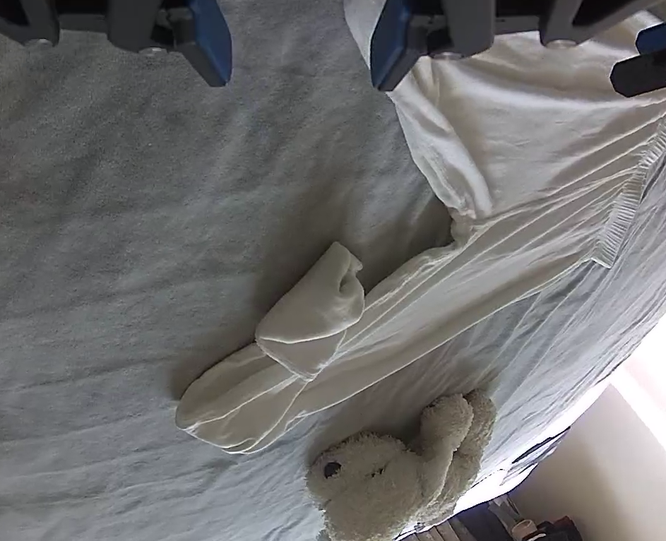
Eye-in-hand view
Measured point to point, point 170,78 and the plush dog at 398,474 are 46 cm apart.
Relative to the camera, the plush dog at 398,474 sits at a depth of 52 cm.
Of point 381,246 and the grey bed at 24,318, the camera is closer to the grey bed at 24,318.
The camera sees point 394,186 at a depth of 28 cm.
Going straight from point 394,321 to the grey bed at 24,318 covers 25 cm.
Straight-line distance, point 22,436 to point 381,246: 26 cm.
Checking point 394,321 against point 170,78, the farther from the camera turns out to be point 394,321.
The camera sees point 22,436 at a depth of 28 cm.
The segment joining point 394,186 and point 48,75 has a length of 19 cm.
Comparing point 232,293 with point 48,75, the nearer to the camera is point 48,75.
